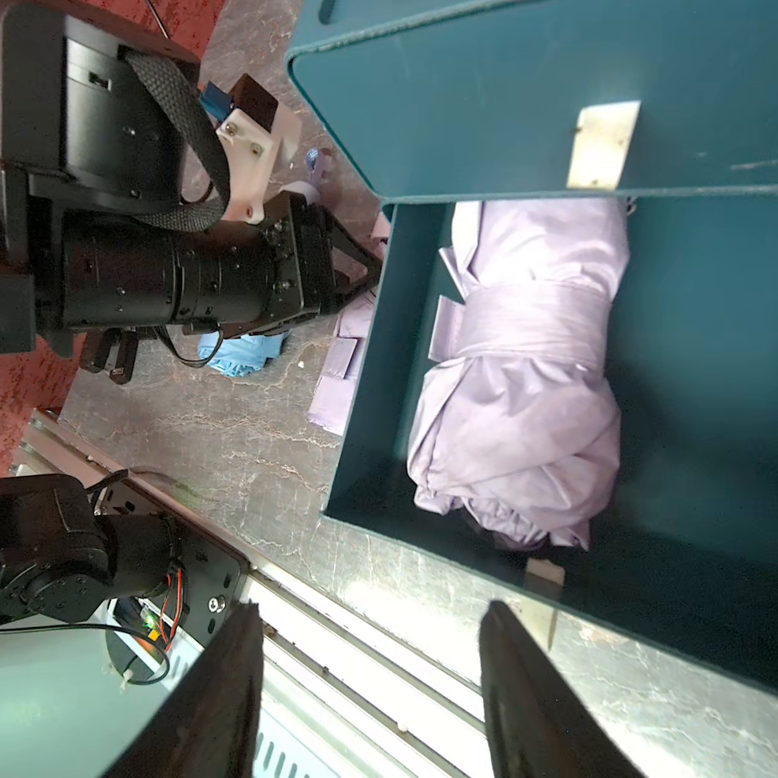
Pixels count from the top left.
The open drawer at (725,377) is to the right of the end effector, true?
Yes.

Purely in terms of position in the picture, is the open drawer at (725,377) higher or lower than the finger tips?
Higher.

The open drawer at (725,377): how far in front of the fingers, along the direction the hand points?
10.3 centimetres.

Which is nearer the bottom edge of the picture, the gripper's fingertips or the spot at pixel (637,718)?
The spot at pixel (637,718).

